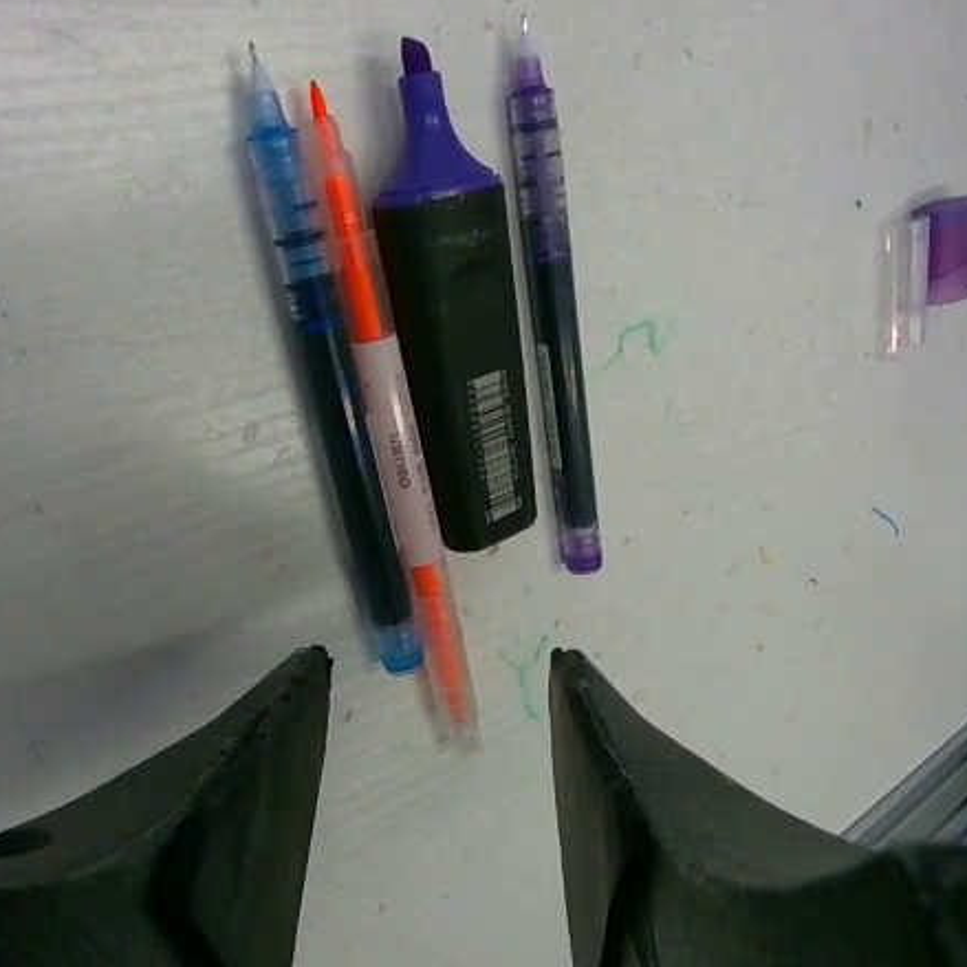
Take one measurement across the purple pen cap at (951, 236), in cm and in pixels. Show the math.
True size ≈ 3.3 cm
Edges: (944, 198), (962, 298)
Apparent size = √((962 - 944)² + (298 - 198)²) = 102 px
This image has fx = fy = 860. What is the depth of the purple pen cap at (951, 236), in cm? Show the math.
Distance from the camera = focal length · true size / apparent size = 860 · 3.3 / 102 = 27.8 cm
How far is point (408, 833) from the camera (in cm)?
21.2
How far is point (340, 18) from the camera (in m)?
0.153
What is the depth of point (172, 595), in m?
0.161
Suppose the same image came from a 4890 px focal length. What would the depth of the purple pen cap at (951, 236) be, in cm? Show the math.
Distance from the camera = focal length · true size / apparent size = 4890 · 3.3 / 102 = 158.2 cm
